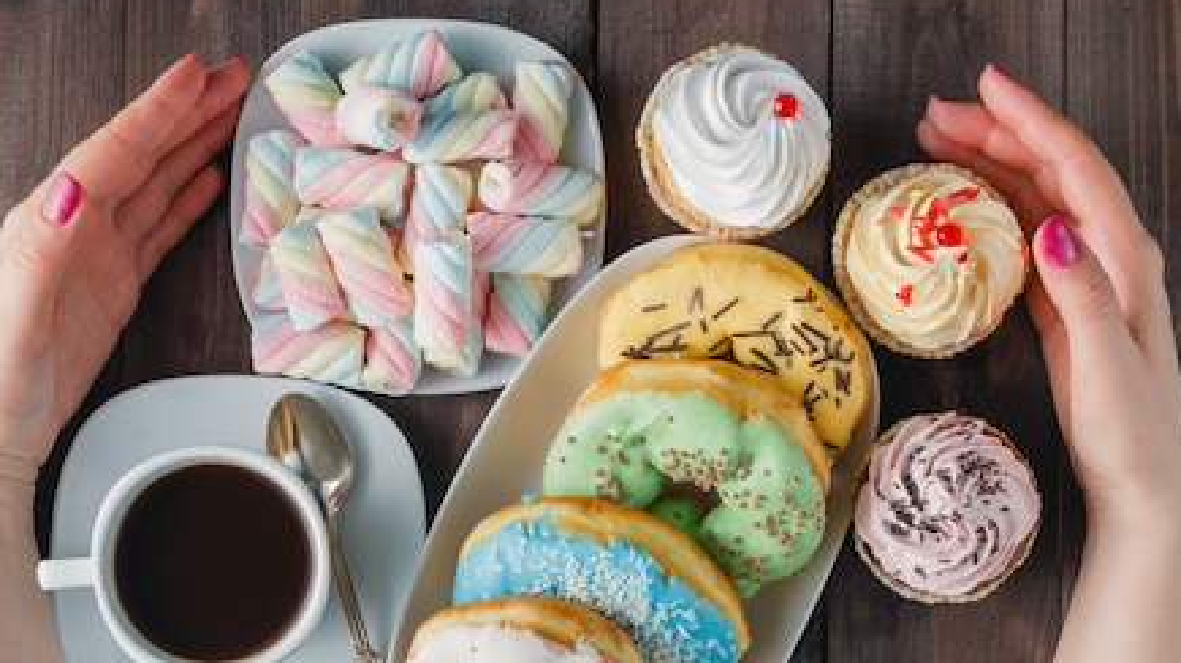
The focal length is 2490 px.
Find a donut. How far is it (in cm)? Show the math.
Pixel: (617, 585)
Endpoints: (481, 523), (747, 645)
Span in pixels = √((747 − 481)² + (645 − 523)²) = 293 px
True span ≈ 10.1 cm
Depth = focal length × true span / span in pixels = 2490 × 10.1 / 293 = 85.8 cm
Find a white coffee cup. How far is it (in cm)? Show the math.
Pixel: (204, 563)
Endpoints: (39, 571), (327, 555)
Span in pixels = √((327 − 39)² + (571 − 555)²) = 288 px
True span ≈ 10.4 cm
Depth = focal length × true span / span in pixels = 2490 × 10.4 / 288 = 89.9 cm
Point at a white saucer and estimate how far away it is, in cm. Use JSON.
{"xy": [324, 656], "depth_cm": 92.1}
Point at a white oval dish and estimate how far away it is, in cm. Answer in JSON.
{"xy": [522, 474], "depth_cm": 92.2}
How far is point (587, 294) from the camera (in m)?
0.909
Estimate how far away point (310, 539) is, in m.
0.887
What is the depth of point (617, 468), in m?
0.872
